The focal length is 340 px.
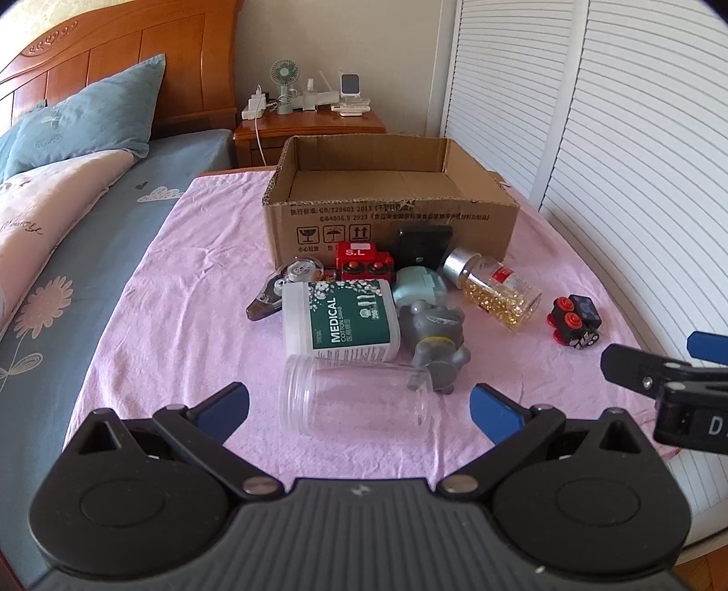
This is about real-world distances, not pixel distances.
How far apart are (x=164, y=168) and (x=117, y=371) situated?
0.74 m

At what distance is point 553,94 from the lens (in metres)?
0.60

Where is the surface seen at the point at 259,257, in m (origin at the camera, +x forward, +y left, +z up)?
(0.355, 0.110, 0.053)

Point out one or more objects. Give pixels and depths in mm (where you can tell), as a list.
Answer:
- clear jar (357, 400)
- pink cloth (182, 291): 313 mm
- cardboard box (391, 218): 306 mm

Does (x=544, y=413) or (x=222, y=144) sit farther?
(x=222, y=144)

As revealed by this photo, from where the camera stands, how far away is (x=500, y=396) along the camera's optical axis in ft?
0.38

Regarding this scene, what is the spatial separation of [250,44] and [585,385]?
4.653ft

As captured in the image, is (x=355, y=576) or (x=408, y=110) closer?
(x=355, y=576)

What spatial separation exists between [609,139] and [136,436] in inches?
29.01

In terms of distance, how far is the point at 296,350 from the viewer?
0.748 ft

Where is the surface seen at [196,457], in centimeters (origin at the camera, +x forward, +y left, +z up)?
(6.7, 3.8, -3.5)

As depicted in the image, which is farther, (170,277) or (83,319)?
(83,319)

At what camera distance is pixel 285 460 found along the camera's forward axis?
203 mm

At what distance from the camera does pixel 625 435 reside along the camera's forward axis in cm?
6.6

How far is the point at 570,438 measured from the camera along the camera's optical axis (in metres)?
0.08

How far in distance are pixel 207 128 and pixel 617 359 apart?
1271mm

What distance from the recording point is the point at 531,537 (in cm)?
4.2

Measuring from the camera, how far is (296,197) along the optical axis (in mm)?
428
